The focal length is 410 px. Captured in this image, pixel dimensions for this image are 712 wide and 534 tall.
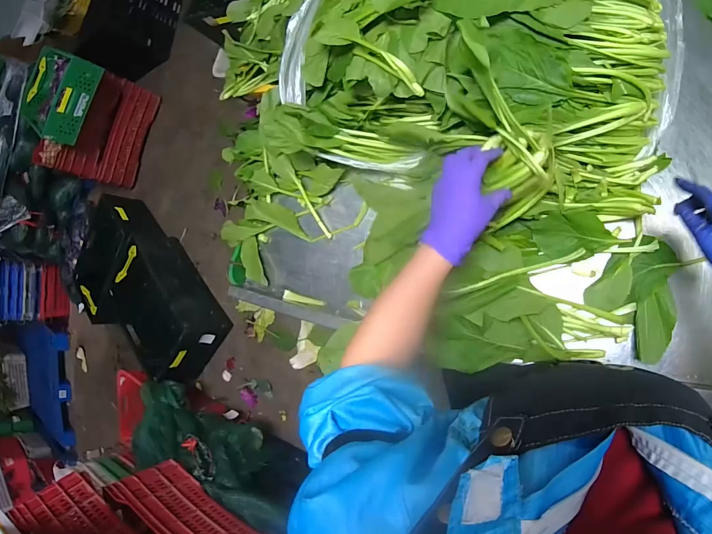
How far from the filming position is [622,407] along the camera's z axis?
0.765 ft

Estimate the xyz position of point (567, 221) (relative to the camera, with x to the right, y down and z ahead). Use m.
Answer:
(0.275, -0.059, 0.479)

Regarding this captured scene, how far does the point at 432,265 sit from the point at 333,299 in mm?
274

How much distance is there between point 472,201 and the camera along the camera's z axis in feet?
1.386

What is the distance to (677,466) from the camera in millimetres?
160

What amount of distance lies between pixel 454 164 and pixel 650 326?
13.90 inches

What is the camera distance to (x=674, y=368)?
42.8 centimetres

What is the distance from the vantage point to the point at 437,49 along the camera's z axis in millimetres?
462

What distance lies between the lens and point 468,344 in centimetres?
51.5

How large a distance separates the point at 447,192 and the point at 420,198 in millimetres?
106

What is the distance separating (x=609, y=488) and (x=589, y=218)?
375mm

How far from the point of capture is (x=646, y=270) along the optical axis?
451mm

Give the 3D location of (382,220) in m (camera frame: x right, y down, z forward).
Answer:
(0.037, -0.067, 0.582)

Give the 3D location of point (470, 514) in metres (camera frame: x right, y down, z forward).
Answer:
(0.058, 0.140, 0.191)

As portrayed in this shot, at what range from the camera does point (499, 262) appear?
1.677 ft

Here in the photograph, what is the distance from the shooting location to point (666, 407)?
218 mm

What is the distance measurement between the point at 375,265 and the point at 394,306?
8.35 inches

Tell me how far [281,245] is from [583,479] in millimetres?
614
